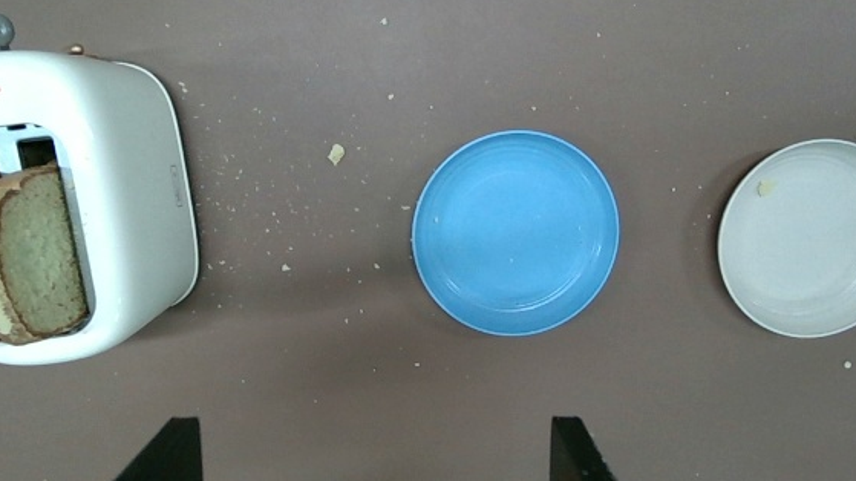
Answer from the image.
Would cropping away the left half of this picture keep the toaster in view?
no
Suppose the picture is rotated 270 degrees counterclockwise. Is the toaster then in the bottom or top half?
top
